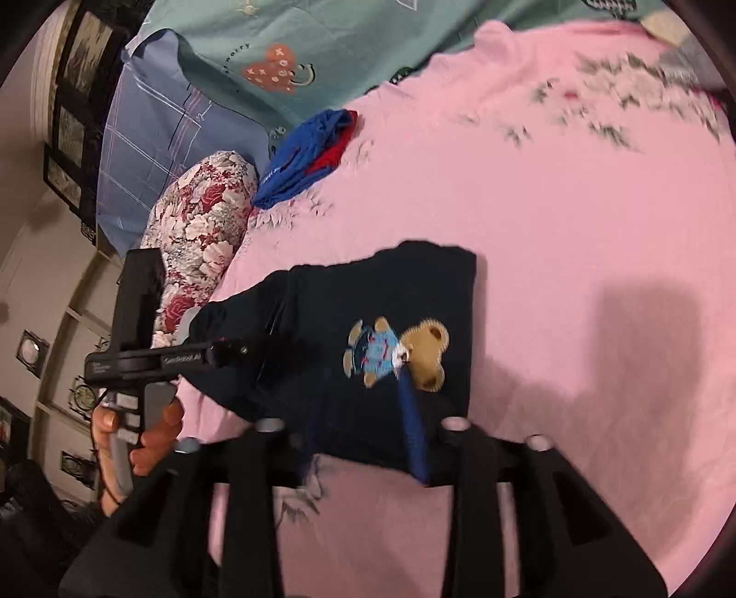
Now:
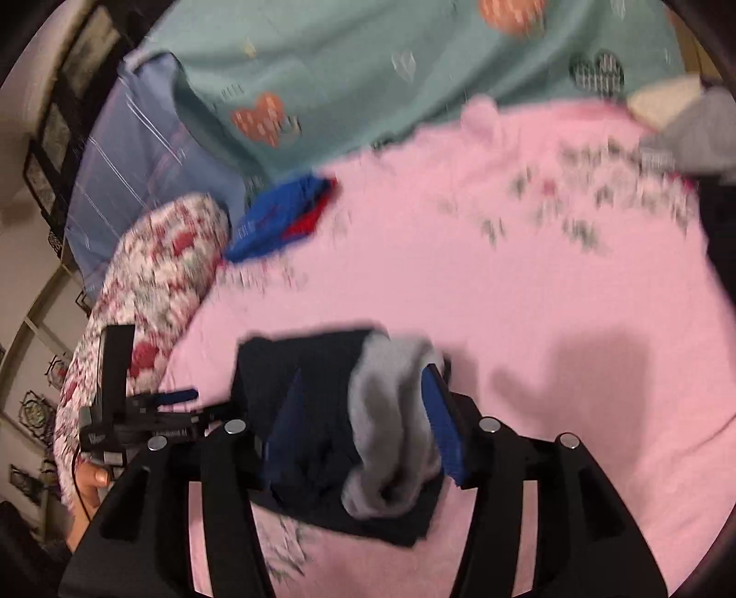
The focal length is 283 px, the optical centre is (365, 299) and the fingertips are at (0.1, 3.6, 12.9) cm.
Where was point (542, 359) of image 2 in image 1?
[581, 259]
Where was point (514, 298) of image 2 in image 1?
[547, 196]
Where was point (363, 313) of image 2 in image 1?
[390, 225]
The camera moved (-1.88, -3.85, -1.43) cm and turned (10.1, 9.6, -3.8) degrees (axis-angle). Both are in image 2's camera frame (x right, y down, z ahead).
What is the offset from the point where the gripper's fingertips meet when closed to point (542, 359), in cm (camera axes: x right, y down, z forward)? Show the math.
Match in image 1: (581, 259)
Lens distortion: too large to triangulate
Estimated depth ≈ 18.4 cm
Right of the camera ≈ 13.6 cm
Down from the camera ≈ 4.7 cm
Offset = (right, down, depth) - fingertips = (13.6, 4.7, 18.4) - (0.1, 3.6, 12.9) = (13.5, 1.1, 5.5) cm
Between the fingers? no
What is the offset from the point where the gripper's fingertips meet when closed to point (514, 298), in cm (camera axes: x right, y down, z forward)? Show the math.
Match in image 1: (547, 196)
Lens distortion: too large to triangulate
Estimated depth ≈ 23.0 cm
Right of the camera ≈ 13.4 cm
Down from the camera ≈ -0.1 cm
Offset = (right, down, depth) - fingertips = (13.4, -0.1, 23.0) - (0.1, 3.6, 12.9) = (13.3, -3.7, 10.1) cm
Between the fingers? no
